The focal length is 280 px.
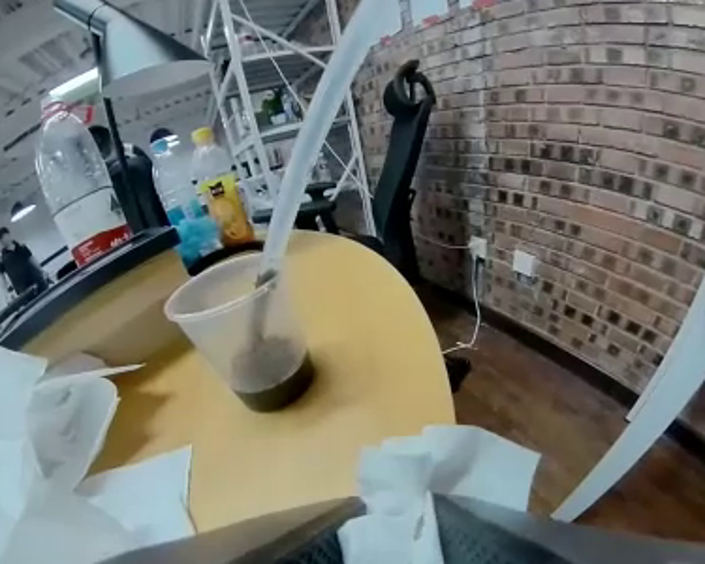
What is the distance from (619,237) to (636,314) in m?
0.26

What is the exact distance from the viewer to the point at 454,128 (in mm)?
1146

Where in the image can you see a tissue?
(425,478)

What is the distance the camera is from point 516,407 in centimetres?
86.0

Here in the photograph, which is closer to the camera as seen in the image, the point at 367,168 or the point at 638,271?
the point at 638,271

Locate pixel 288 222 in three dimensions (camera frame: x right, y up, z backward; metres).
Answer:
(-0.026, 0.024, -0.118)

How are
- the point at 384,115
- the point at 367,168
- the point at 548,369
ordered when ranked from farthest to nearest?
the point at 367,168 > the point at 384,115 > the point at 548,369

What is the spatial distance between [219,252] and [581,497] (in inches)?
35.67

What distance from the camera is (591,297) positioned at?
0.80 m

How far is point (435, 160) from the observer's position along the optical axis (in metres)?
1.31

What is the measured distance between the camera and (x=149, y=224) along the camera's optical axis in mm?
452

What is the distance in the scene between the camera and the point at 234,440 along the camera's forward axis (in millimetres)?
142

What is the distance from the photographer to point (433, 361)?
167 mm

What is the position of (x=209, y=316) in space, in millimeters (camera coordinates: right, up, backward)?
(-62, -13, -118)

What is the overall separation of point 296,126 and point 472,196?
112.0 cm

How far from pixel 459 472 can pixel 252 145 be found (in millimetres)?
1980

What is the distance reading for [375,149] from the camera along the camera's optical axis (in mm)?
1696

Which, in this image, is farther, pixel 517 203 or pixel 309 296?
pixel 517 203
